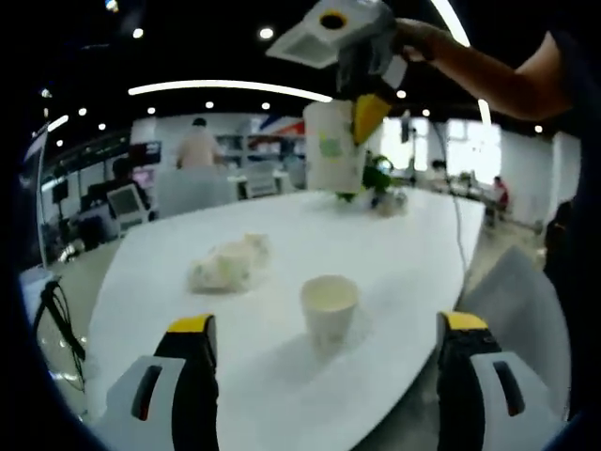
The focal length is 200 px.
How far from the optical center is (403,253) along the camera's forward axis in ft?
1.75

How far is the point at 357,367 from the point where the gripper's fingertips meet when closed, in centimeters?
16.3

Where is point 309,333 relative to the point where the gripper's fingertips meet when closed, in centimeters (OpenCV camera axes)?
(-1.5, 10.0, 14.4)

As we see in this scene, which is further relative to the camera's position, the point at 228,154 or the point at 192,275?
the point at 228,154

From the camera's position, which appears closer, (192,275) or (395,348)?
(395,348)

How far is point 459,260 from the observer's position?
471mm

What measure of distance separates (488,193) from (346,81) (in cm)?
342.8

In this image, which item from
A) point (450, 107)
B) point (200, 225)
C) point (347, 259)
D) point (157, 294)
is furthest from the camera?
point (450, 107)

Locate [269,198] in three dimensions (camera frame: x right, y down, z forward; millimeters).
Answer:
(-345, -213, 1276)

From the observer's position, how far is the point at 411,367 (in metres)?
0.20

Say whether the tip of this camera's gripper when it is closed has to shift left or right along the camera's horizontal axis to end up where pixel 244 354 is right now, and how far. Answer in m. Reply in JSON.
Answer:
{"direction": "left", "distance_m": 0.105}

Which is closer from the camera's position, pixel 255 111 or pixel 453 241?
pixel 453 241

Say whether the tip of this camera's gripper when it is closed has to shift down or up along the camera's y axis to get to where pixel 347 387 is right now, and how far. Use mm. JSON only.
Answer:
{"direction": "down", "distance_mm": 138}

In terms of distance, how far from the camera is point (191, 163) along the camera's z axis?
1.92 metres

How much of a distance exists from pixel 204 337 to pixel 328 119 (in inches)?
7.32

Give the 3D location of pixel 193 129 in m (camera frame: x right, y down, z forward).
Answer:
(-1.610, -1.286, 1.901)

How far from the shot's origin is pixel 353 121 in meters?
0.16

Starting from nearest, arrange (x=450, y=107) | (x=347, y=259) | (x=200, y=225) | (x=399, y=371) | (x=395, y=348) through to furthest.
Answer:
1. (x=399, y=371)
2. (x=395, y=348)
3. (x=347, y=259)
4. (x=200, y=225)
5. (x=450, y=107)

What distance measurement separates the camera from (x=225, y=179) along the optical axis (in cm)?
111.5

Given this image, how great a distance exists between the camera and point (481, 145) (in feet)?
11.88

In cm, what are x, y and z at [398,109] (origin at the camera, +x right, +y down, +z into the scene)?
(227.4, -358.4, 479.0)

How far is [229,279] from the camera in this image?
345 mm

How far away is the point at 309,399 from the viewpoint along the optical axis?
169mm

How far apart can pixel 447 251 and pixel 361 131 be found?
0.54m

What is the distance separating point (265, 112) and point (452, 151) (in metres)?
5.37

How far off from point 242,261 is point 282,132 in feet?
19.70

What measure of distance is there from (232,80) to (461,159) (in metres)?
5.69
